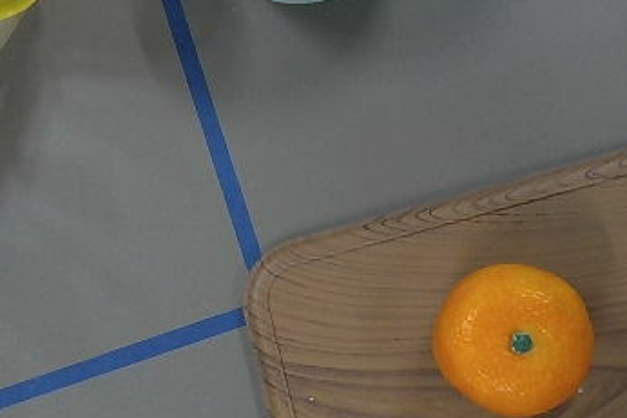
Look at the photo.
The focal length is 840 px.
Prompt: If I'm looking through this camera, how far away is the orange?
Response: 365 millimetres

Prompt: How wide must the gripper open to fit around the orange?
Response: 69 millimetres

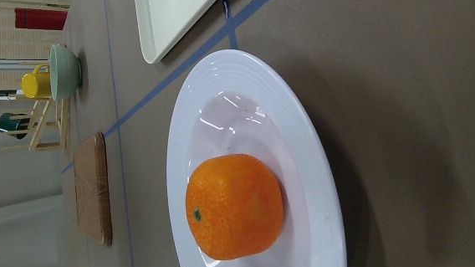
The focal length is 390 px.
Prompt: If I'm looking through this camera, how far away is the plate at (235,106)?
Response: 286 millimetres

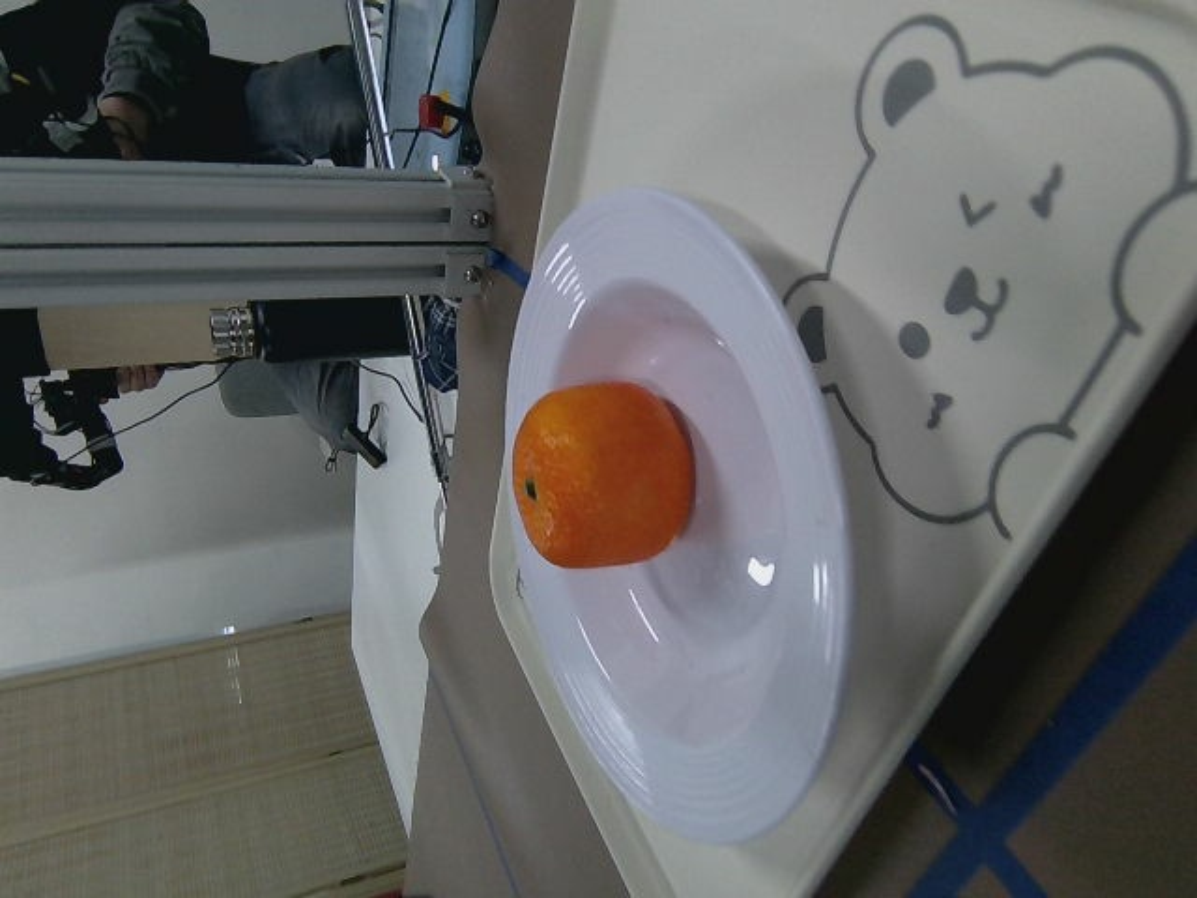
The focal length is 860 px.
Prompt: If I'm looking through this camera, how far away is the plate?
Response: 336 millimetres

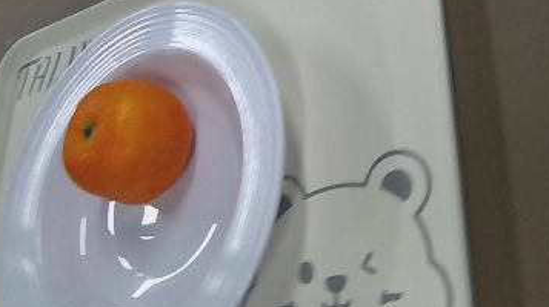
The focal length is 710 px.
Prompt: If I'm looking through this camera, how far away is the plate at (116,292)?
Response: 424 millimetres

